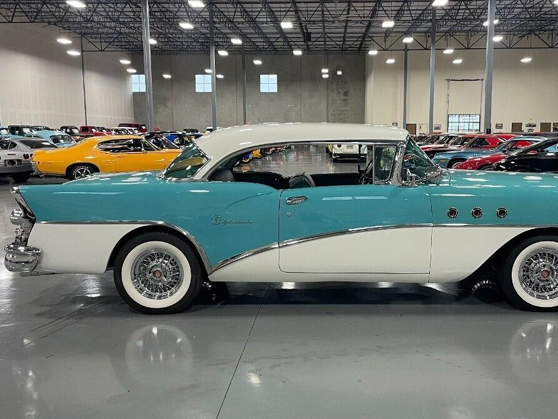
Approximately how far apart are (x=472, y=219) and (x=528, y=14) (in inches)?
1331

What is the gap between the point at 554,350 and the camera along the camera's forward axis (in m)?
3.81

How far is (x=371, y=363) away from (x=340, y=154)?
1.98 m

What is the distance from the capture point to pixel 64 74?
137 ft

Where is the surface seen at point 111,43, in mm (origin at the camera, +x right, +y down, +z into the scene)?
(-13783, -13714, 46530)

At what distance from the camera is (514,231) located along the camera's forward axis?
4434 millimetres

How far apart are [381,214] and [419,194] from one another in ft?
1.21

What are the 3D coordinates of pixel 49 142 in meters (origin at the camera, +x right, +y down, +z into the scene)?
(-7.42, -2.18, 18.38)

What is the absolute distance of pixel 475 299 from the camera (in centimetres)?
500

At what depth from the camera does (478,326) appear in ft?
14.2

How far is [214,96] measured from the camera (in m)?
31.9

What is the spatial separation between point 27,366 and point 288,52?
4723 centimetres

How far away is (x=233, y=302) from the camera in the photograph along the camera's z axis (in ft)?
16.7

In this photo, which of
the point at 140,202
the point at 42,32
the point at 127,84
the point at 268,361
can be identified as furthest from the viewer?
the point at 127,84

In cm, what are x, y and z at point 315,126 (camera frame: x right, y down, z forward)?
(32, -74, 486)

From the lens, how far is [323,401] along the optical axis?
315cm

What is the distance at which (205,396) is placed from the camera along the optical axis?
3.28 meters

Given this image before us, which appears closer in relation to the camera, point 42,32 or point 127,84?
point 42,32

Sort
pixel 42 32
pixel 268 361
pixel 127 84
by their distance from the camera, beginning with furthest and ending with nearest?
1. pixel 127 84
2. pixel 42 32
3. pixel 268 361

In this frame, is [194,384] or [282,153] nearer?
[194,384]

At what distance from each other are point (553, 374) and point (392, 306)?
164 centimetres

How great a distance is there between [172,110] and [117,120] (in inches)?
197
